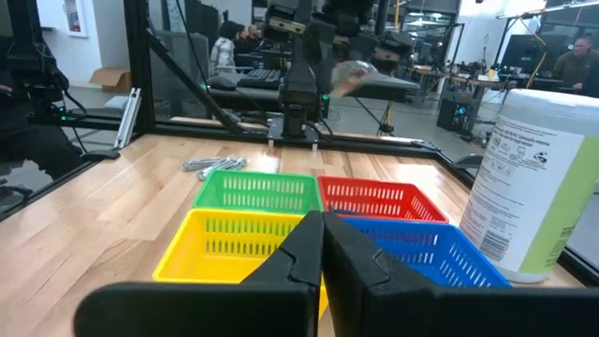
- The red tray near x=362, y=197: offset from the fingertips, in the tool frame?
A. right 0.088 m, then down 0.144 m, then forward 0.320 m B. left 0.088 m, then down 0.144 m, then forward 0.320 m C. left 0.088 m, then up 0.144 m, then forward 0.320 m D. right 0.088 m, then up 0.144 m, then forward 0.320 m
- A
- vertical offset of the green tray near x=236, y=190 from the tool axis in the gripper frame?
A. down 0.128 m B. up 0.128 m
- A
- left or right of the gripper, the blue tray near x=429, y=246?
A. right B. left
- A
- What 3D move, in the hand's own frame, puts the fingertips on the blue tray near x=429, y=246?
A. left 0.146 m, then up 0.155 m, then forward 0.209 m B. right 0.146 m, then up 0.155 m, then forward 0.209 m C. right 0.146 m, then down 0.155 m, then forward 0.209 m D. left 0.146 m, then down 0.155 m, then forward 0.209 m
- C
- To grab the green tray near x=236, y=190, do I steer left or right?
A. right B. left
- B
